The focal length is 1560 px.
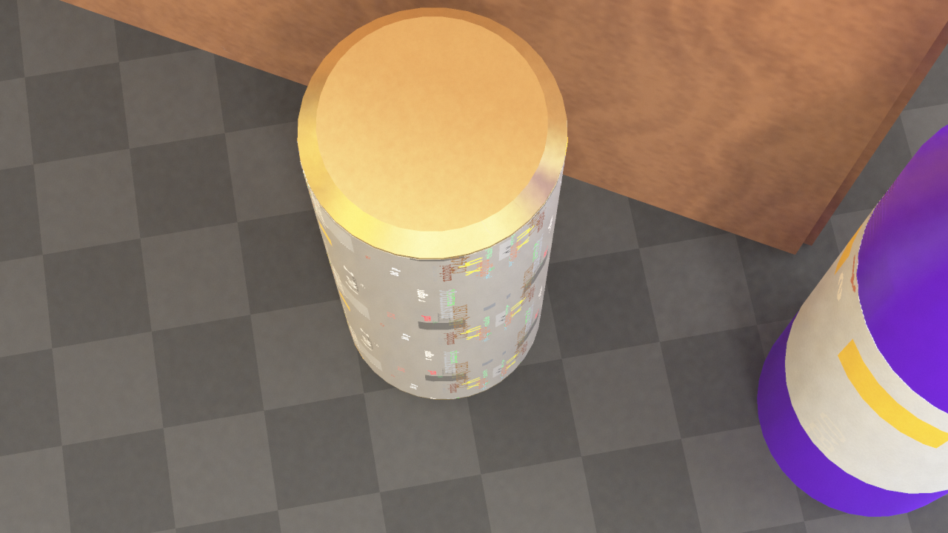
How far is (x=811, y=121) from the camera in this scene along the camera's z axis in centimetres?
35.4

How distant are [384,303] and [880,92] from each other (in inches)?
4.53

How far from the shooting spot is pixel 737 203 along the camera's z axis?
0.415 metres

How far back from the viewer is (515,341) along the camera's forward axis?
1.271 ft

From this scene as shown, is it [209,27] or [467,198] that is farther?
[209,27]

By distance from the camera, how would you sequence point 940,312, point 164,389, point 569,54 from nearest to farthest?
point 940,312 → point 569,54 → point 164,389

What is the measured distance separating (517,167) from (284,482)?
5.96 inches

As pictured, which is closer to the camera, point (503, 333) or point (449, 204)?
point (449, 204)

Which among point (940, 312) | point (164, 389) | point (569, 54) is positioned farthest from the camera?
point (164, 389)

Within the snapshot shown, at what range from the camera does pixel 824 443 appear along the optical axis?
1.217 ft

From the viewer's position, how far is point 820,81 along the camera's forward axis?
33.5 cm

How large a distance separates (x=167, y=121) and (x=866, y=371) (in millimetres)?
220

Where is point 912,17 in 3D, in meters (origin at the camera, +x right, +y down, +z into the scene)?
(0.084, -0.048, 0.298)

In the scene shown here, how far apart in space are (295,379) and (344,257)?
10.9 centimetres

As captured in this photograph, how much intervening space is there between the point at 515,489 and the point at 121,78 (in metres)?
0.164

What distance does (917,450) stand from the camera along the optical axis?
1.094 feet

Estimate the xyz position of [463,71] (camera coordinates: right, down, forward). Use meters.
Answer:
(-0.002, -0.038, 0.305)

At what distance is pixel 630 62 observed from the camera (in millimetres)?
360

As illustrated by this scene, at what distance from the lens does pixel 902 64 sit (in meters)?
0.316

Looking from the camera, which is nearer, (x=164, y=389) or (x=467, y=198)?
(x=467, y=198)

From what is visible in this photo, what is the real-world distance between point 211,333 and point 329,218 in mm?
134

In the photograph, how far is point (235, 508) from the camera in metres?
0.413

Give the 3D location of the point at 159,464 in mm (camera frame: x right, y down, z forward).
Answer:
(-84, 53, 417)
